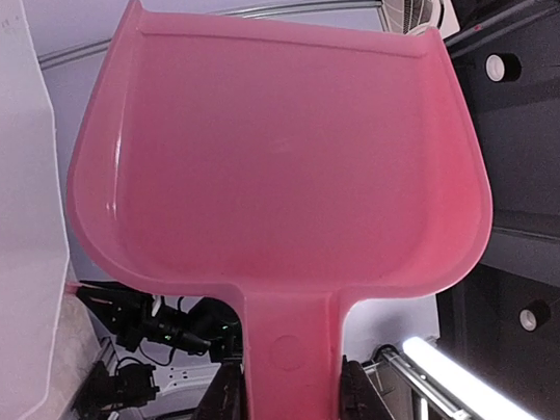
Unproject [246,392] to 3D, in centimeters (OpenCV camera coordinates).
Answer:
(-0.8, 4.6, 8.4)

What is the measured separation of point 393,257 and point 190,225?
0.249 ft

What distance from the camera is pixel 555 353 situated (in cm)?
218.3

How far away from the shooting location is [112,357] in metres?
0.84

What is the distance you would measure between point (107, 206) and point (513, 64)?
213.4cm

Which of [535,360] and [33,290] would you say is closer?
[33,290]

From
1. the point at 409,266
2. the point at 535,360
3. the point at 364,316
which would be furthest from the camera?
the point at 535,360

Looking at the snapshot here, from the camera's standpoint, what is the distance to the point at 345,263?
0.432 ft

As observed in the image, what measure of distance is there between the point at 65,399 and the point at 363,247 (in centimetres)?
67.8

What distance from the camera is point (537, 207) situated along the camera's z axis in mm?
2258

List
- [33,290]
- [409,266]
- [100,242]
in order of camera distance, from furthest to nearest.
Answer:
[33,290] → [409,266] → [100,242]

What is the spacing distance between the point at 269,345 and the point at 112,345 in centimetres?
95.9

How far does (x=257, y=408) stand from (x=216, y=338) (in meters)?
0.47

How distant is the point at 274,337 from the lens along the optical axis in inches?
3.50

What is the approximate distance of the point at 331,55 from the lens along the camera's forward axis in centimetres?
15.1

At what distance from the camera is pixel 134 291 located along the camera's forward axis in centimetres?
46.7

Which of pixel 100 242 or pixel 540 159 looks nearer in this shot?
pixel 100 242

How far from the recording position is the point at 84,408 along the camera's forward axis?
22.68 inches

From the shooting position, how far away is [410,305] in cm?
102.1

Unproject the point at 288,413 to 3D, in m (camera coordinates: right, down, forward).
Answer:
(0.002, 0.050, 0.082)

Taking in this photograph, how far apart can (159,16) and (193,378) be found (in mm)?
712

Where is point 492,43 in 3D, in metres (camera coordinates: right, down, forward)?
(1.600, -1.238, 2.234)

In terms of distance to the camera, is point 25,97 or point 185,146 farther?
point 25,97
